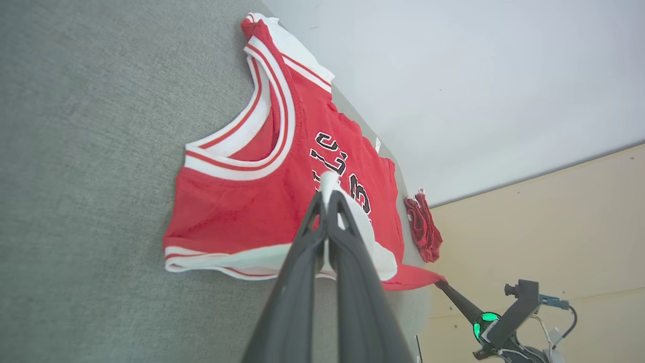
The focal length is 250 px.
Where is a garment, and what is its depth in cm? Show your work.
Pixel: (426, 235)
Edges: (412, 197), (436, 260)
Span in the image = sqrt((436 - 412)^2 + (260 - 197)^2) = 67 px
Actual span: about 17.5 cm
Distance = focal length * actual span / span in the image = 250 * 17.5 / 67 = 65.3 cm
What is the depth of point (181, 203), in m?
0.174
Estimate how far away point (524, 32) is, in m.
0.615
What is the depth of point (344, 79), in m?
0.708
